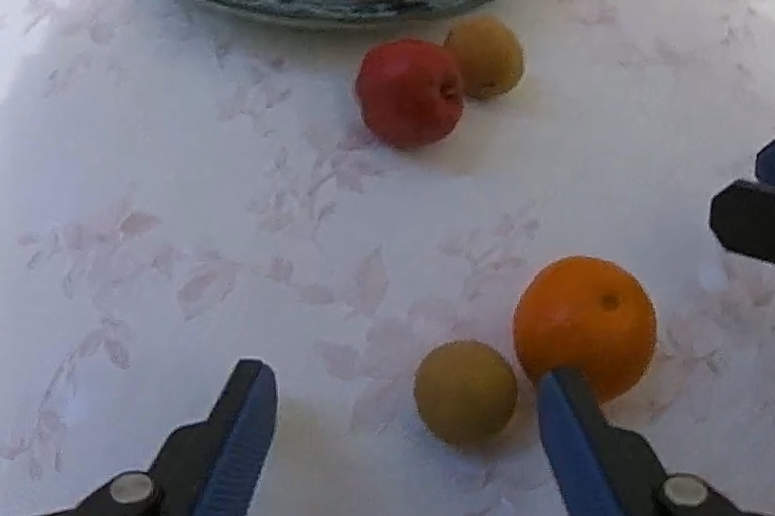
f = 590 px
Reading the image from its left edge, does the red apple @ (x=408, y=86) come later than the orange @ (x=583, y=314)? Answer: no
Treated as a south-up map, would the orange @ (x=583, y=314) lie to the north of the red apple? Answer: yes
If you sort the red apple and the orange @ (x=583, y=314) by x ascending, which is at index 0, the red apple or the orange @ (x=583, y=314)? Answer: the red apple
